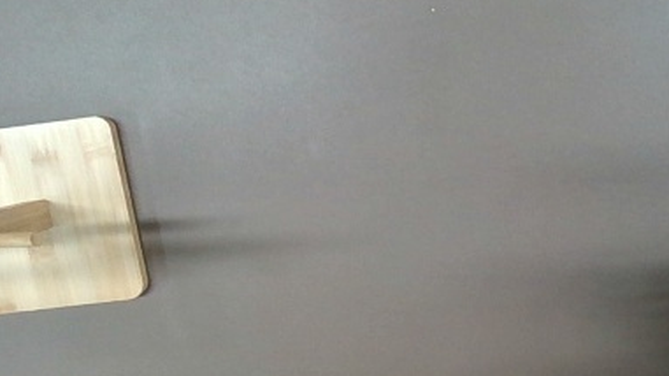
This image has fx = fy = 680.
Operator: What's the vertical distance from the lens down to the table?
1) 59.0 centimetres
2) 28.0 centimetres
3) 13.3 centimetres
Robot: 1
